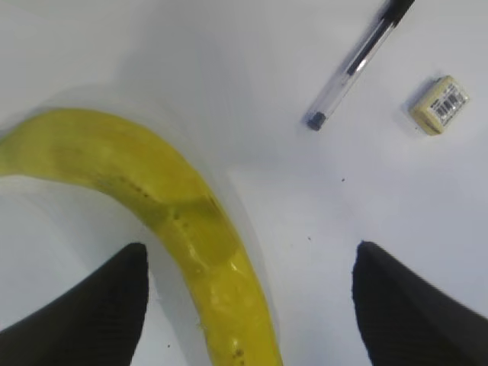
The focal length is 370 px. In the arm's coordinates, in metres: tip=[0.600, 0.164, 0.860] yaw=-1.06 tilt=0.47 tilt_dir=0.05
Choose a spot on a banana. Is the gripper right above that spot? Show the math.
Banana: pixel (101, 152)
Spot straight below the gripper: (226, 246)
Gap right in the image ≈ -0.053 m
Gap up in the image ≈ 0.040 m
Image right, in the arm's axes = (cos(yaw), sin(yaw)) = (cos(-1.06), sin(-1.06)) = (0.489, -0.872)
Image up, in the arm's axes = (-sin(yaw), cos(yaw)) = (0.872, 0.489)
Move = gap right × image right + gap up × image up = -0.053 × (0.489, -0.872) + 0.040 × (0.872, 0.489) = (0.009, 0.066) m
Goal = tip + move = (0.600, 0.164) + (0.009, 0.066) = (0.609, 0.230) m
Length of the move = √(0.009² + 0.066²) = 0.067 m
Lined up (within 0.02 m)? 0.067 ≥ 0.02, so no
